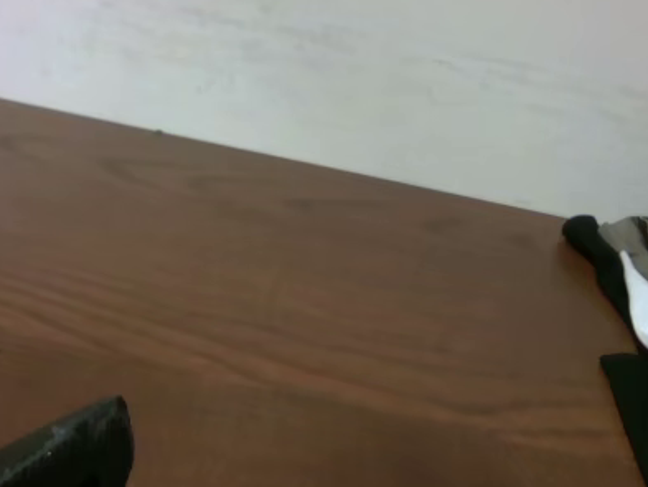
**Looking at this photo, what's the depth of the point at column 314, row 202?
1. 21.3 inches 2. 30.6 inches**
1

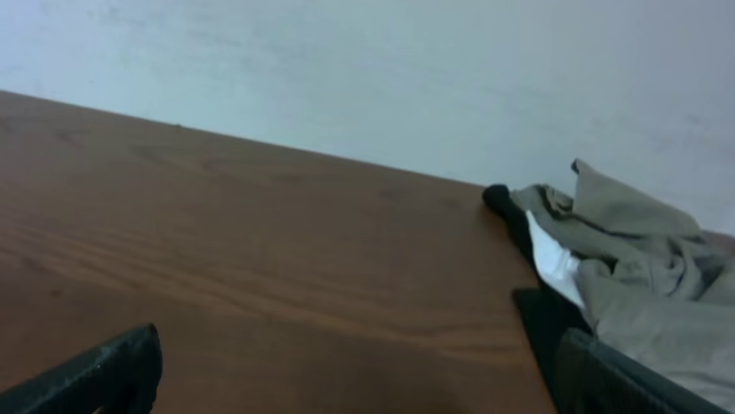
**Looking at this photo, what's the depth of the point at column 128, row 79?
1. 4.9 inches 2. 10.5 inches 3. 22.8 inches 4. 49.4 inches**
3

